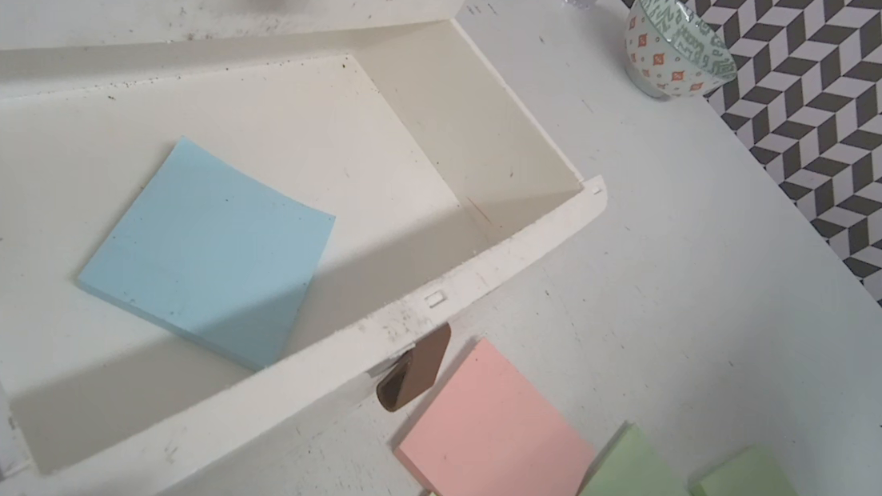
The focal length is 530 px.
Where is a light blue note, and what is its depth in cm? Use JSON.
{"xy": [209, 254], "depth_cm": 23.0}
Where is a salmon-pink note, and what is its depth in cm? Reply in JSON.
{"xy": [491, 447], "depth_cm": 24.7}
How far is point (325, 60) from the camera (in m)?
0.334
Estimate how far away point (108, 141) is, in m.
0.242
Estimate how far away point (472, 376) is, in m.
0.263
